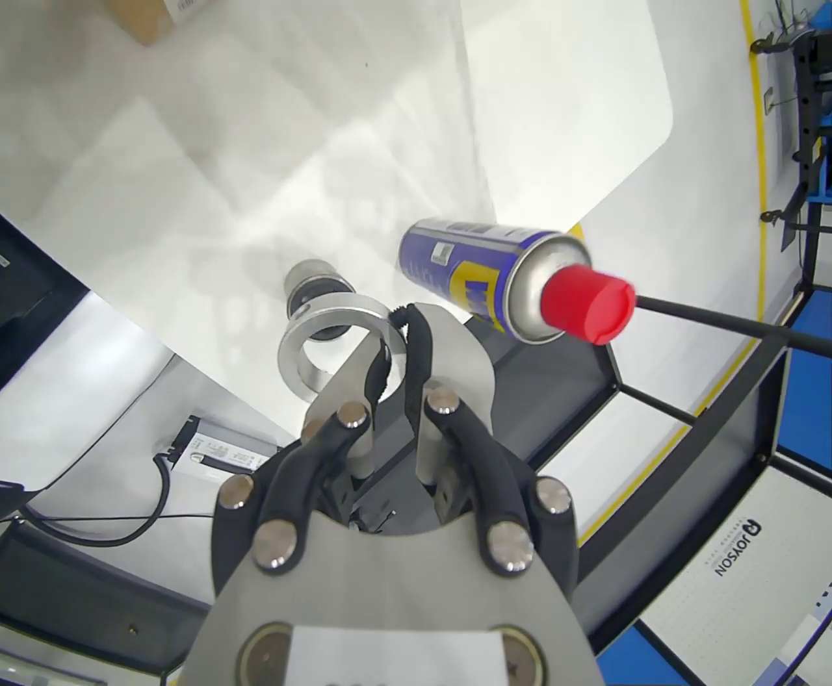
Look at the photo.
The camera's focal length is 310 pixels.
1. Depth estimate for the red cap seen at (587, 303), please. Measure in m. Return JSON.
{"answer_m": 0.134}
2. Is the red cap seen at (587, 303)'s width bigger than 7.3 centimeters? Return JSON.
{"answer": false}
